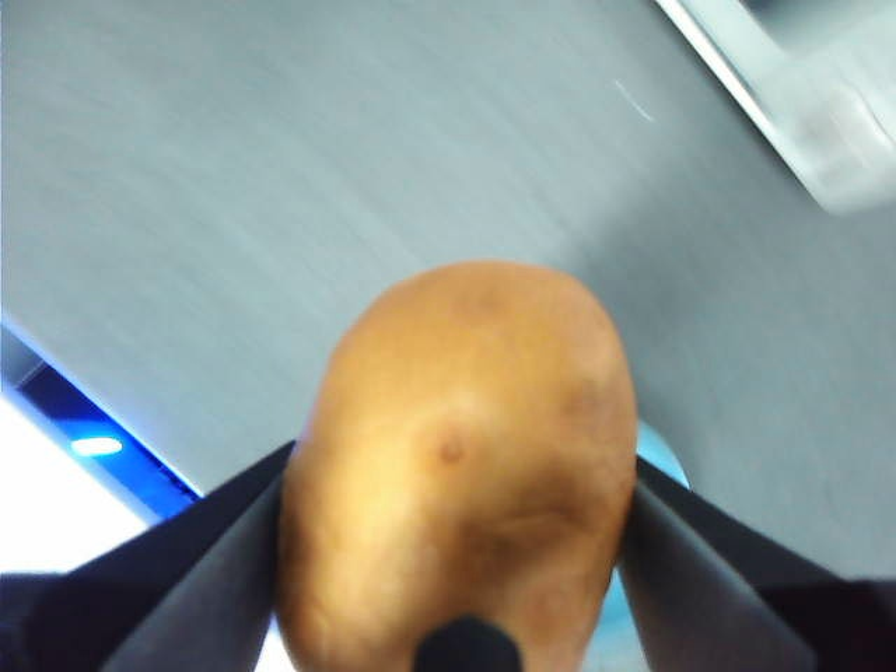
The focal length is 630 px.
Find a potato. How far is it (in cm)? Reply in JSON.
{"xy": [458, 479], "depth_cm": 8.3}
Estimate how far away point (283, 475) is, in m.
0.11
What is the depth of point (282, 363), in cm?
35.3
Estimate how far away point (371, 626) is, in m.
0.08
